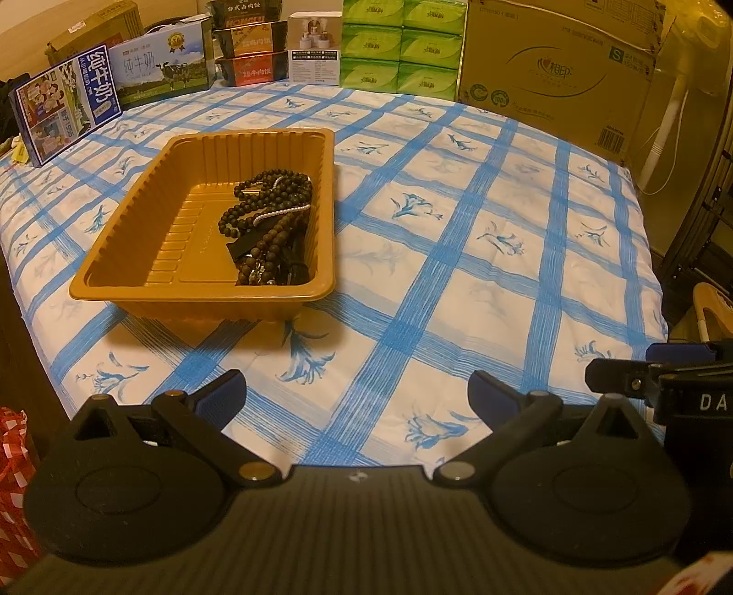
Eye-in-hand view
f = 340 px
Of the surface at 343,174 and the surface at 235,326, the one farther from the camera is the surface at 343,174.
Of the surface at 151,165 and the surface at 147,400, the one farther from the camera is the surface at 151,165.
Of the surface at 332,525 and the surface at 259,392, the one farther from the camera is the surface at 259,392.
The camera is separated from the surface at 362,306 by 28.5 cm.
